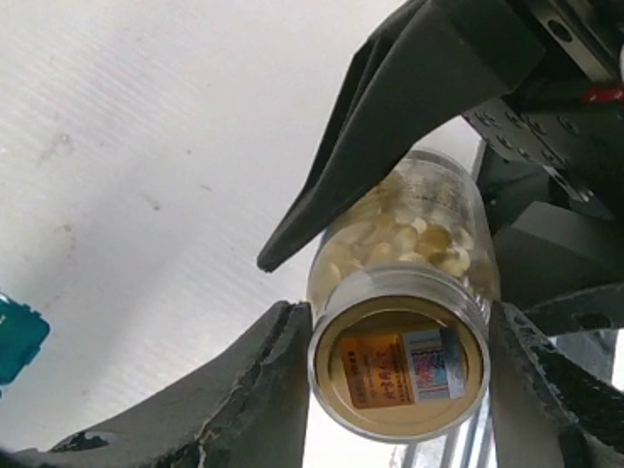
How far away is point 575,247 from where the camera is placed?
0.173m

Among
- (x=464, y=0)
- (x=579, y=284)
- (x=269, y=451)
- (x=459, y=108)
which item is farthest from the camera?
(x=579, y=284)

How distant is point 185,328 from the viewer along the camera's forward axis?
328 millimetres

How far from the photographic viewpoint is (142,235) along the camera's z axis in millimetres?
328

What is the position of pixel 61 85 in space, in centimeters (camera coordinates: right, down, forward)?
(-11.4, -6.9, 32.3)

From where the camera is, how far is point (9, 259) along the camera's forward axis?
0.293 m

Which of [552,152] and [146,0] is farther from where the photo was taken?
[146,0]

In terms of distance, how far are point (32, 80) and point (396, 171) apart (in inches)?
7.83

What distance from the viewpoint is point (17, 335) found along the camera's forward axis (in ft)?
0.873

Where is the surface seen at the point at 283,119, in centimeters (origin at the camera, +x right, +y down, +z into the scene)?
(-1.6, -6.7, 39.3)

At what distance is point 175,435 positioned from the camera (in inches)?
3.03

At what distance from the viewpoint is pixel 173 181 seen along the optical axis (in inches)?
13.55

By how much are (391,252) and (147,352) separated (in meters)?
0.188

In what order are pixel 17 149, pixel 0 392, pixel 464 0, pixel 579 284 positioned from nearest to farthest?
pixel 464 0 < pixel 579 284 < pixel 0 392 < pixel 17 149

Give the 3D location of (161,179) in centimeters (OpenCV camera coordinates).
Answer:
(-7.3, -2.7, 34.1)

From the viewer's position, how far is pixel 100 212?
0.319 metres

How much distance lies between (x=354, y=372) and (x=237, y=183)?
235 millimetres

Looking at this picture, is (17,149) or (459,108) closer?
(459,108)

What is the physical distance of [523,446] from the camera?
6.9 cm

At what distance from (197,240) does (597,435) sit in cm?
28.7

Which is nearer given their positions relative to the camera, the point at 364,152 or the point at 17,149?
the point at 364,152
